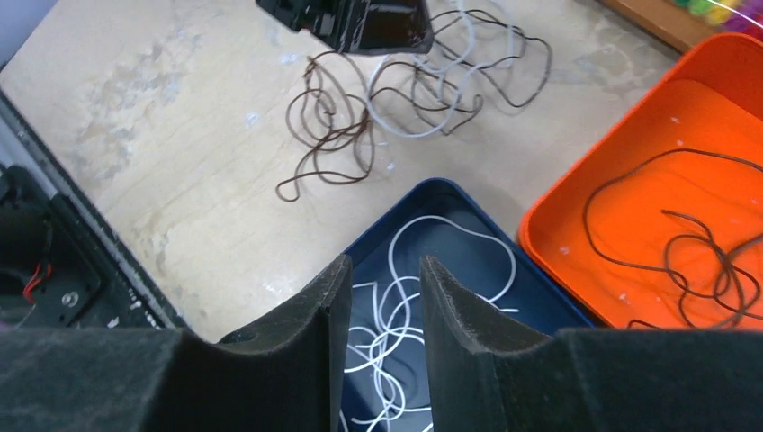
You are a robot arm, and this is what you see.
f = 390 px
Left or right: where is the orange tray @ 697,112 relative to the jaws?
Right
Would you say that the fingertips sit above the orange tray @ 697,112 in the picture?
No
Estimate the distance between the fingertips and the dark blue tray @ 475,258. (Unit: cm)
17 cm
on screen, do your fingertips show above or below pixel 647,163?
Below
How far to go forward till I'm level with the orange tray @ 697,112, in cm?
15 cm
